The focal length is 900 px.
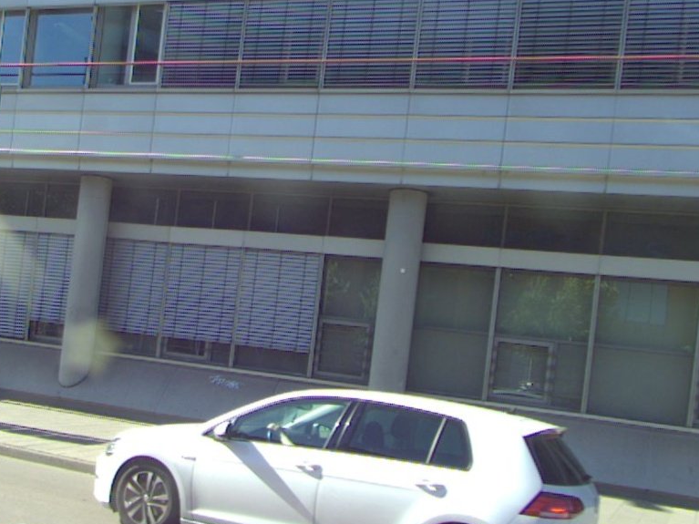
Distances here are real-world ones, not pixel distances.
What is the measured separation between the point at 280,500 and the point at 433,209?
983 centimetres

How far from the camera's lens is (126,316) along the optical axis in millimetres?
16957

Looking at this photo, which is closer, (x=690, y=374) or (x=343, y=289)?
(x=690, y=374)

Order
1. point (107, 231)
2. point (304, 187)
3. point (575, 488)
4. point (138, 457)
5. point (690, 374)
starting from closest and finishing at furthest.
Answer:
1. point (575, 488)
2. point (138, 457)
3. point (690, 374)
4. point (304, 187)
5. point (107, 231)

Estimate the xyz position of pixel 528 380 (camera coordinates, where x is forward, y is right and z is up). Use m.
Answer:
(15.43, 2.88, -1.90)

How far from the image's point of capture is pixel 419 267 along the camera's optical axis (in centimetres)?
1560

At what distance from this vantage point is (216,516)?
6901 millimetres

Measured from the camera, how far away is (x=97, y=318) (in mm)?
16938

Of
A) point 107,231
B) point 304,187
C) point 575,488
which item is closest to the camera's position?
point 575,488

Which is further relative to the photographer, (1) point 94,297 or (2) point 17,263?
(2) point 17,263

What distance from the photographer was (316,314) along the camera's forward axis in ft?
52.9

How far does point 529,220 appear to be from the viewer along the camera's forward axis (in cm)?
1566

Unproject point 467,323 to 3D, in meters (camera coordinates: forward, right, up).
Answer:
(15.85, 1.94, -1.03)

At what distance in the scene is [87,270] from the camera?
1655 cm

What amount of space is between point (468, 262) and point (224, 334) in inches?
177

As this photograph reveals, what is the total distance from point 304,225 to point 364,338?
2.23m

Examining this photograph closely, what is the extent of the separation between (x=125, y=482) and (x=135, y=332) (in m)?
9.79

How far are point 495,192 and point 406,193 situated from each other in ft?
4.65

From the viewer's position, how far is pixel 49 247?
57.6ft

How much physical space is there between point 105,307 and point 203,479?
35.2 feet

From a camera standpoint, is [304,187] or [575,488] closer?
[575,488]

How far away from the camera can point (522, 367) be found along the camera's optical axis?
1547 cm

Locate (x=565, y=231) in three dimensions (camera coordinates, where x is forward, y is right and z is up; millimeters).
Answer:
(15512, 3403, 421)
